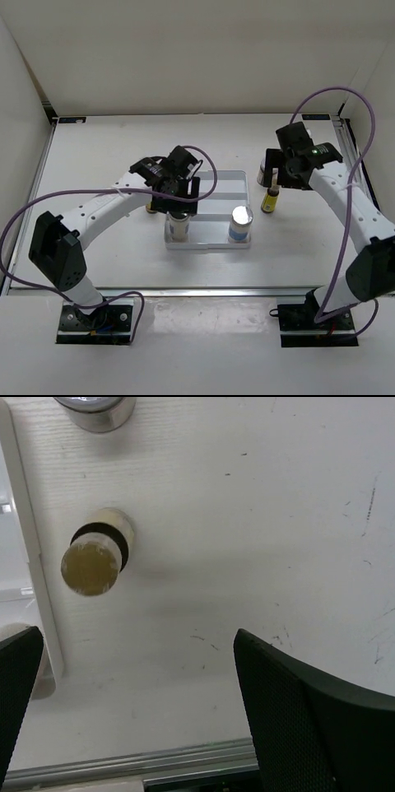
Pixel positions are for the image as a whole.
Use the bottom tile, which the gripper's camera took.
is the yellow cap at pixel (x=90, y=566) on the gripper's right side Nope.
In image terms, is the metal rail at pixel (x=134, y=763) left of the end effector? Yep.
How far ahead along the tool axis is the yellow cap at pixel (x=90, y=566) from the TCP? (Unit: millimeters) 28 mm.
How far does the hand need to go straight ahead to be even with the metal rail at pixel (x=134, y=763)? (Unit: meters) 0.009 m.
